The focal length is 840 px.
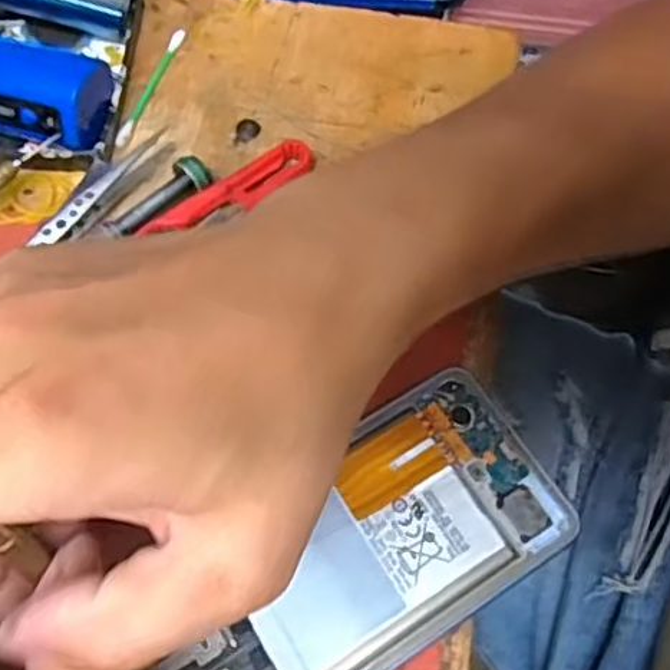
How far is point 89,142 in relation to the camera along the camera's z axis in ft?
1.131

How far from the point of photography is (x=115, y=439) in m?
0.172

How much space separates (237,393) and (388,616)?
0.121 meters

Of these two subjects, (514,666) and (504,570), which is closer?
(504,570)

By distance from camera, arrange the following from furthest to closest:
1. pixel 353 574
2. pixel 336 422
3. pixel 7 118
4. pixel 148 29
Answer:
pixel 148 29 > pixel 7 118 > pixel 353 574 > pixel 336 422

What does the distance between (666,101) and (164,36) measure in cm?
23.9

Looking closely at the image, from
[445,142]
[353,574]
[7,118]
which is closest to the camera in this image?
[445,142]

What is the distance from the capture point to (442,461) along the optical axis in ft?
0.965

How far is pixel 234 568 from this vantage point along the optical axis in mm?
189

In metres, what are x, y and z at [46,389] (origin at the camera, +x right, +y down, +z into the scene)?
(-0.058, 0.011, 0.169)

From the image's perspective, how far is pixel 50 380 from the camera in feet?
0.559

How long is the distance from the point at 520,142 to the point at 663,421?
253 millimetres

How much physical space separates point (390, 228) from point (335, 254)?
19 millimetres

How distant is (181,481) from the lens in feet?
0.584

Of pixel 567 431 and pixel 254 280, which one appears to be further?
pixel 567 431

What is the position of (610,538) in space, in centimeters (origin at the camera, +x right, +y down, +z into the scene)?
(14.0, 10.3, 43.1)

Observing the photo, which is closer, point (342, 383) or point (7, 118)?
point (342, 383)

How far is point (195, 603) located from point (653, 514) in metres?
0.304

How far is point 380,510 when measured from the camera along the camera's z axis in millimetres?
286

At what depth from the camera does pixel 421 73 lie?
384 mm

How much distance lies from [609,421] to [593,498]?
4.1cm

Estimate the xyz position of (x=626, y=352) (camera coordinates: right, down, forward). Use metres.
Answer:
(0.166, 0.009, 0.477)

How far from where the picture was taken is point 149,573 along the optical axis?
193 millimetres
